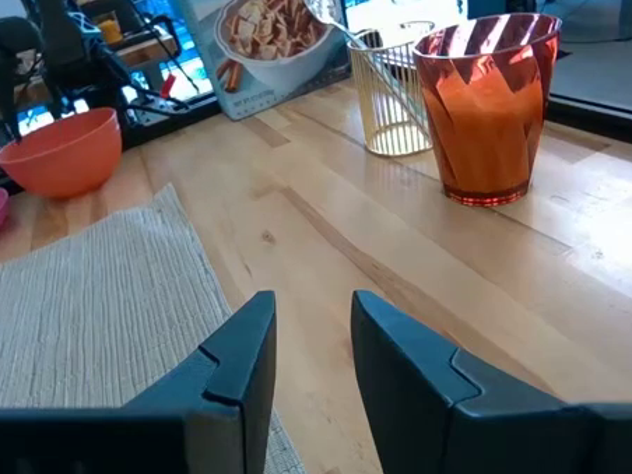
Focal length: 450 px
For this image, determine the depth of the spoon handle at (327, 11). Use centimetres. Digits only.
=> 63.4
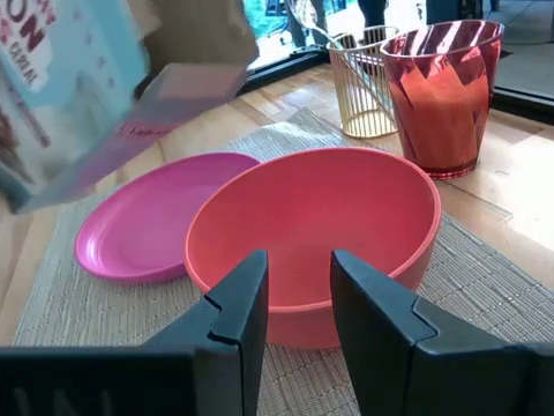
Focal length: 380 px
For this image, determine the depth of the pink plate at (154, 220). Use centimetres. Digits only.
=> 40.1
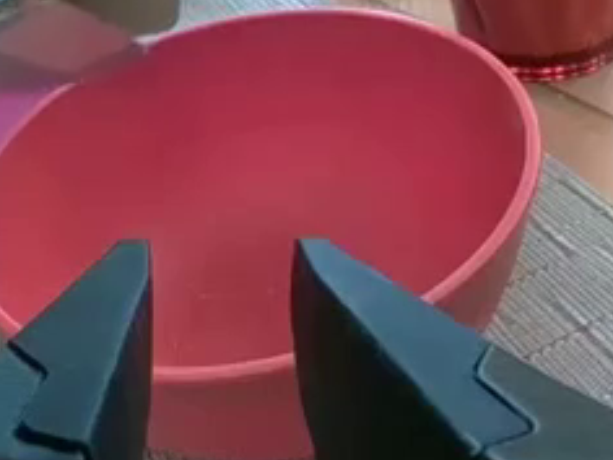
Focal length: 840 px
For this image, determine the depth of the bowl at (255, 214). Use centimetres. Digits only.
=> 29.4
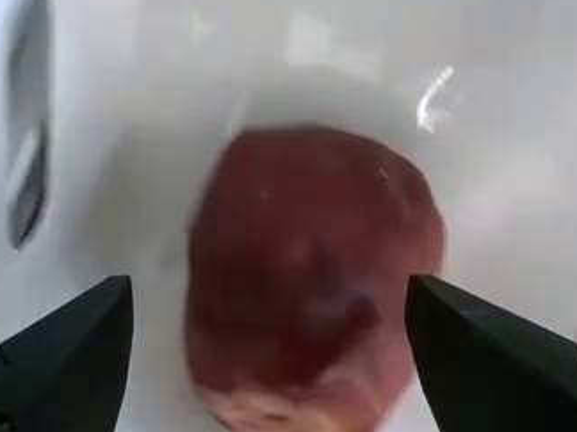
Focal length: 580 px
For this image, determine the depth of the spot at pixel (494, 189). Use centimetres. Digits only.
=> 17.3
